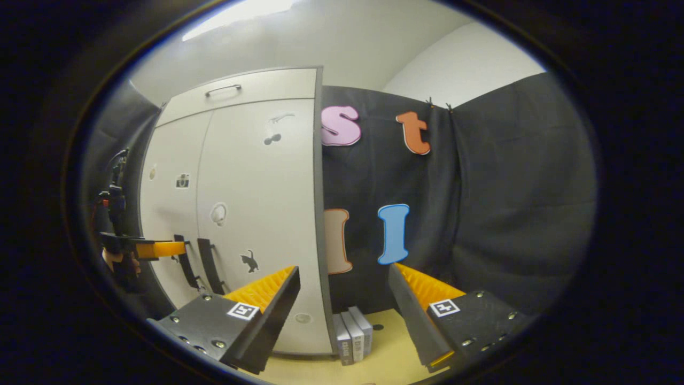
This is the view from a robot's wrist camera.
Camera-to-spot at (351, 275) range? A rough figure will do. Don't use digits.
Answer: Sixty-eight centimetres
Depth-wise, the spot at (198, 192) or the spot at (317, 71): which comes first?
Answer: The spot at (198, 192)
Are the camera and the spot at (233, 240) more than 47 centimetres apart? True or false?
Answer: False
